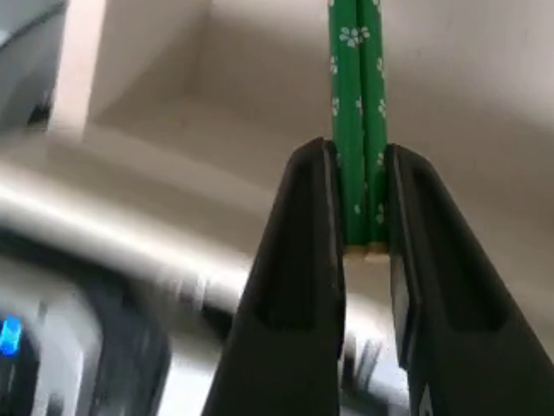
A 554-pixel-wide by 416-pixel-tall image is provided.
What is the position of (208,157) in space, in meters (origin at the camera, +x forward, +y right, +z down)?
(0.299, -0.035, -0.027)

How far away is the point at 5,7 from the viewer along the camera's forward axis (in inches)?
31.12

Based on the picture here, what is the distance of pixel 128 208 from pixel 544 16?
267mm

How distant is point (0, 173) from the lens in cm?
25.1

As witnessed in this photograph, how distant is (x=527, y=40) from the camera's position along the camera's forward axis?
1.094ft

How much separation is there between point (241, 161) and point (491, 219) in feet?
0.555

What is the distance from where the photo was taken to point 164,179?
0.887ft

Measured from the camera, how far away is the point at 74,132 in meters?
0.276

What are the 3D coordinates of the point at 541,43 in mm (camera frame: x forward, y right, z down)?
(332, 164, -102)

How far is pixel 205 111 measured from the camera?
0.377 metres

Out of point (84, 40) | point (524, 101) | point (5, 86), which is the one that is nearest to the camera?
point (84, 40)

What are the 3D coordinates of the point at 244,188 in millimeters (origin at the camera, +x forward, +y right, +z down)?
(280, -15, -10)

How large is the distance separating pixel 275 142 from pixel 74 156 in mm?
139

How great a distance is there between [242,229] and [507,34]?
0.701 feet

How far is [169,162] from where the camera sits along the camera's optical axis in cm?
27.9

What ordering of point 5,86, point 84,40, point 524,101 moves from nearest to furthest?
point 84,40, point 524,101, point 5,86

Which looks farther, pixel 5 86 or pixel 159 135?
pixel 5 86

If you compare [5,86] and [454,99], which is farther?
[5,86]

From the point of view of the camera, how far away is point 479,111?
35.7 centimetres

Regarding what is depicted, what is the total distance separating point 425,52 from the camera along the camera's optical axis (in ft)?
1.158

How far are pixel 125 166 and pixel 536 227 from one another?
0.862 feet

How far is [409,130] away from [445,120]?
2.4 centimetres
